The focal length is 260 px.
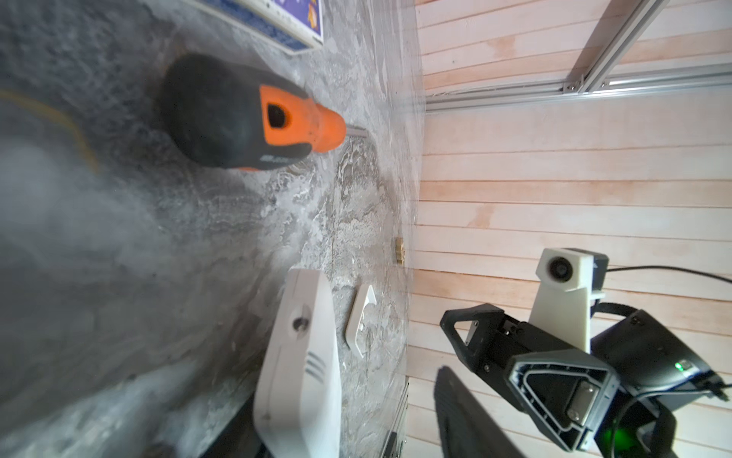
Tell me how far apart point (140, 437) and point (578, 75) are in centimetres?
89.5

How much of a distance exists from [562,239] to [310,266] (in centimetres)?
71.7

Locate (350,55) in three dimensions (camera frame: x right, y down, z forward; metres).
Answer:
(-0.006, -0.129, 0.195)

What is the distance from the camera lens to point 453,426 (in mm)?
78

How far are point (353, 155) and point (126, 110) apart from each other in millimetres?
164

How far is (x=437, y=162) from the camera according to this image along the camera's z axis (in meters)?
0.738

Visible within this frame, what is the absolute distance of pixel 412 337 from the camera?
0.725m

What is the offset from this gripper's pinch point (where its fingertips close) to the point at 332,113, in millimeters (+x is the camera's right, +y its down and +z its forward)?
(-12, -110, 38)

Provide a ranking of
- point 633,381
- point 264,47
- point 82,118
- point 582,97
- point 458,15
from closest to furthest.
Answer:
point 82,118, point 264,47, point 633,381, point 458,15, point 582,97

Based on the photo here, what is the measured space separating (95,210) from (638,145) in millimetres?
917

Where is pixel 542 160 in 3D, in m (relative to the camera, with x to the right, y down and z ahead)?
(0.474, -0.183, 0.658)

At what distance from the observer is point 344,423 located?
23.9 cm

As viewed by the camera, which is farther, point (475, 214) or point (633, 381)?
point (475, 214)

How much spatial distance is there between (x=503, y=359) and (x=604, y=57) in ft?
2.088

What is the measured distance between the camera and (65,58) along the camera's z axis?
55 millimetres

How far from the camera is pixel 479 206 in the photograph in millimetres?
698

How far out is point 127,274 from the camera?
0.223ft

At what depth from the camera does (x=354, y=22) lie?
0.654 ft

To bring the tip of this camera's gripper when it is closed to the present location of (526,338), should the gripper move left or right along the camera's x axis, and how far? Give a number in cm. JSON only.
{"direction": "right", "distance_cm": 15.6}

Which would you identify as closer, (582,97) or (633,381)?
(633,381)

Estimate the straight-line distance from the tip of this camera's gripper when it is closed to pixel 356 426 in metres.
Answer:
0.224

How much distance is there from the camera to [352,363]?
0.249 meters

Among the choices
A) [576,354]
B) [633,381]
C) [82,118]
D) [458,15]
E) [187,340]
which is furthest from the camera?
[458,15]

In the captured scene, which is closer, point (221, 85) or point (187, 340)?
point (221, 85)

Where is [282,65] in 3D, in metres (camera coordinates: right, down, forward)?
(-0.036, -0.076, 0.123)

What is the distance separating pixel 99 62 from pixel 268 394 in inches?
3.32

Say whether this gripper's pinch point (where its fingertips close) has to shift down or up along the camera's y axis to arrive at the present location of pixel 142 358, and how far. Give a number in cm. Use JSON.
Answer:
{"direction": "up", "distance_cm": 1.9}
